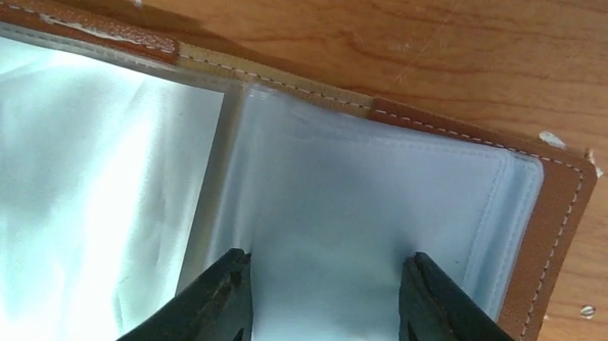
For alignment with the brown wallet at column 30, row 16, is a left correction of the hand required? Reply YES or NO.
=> YES
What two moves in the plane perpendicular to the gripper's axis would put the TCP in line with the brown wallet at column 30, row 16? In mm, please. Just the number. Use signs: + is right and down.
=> [-65, -56]
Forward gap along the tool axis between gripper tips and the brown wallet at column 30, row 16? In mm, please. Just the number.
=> 16
